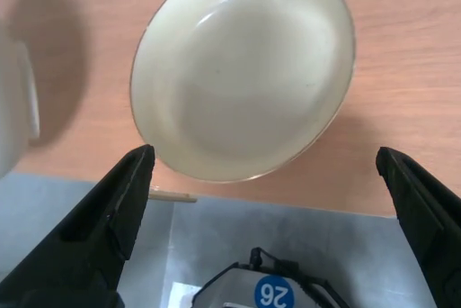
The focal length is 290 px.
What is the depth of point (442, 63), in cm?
17.3
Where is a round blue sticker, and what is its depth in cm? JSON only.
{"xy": [274, 292], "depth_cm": 73.7}
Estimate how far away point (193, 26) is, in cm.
20.9
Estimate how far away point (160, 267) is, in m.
1.031
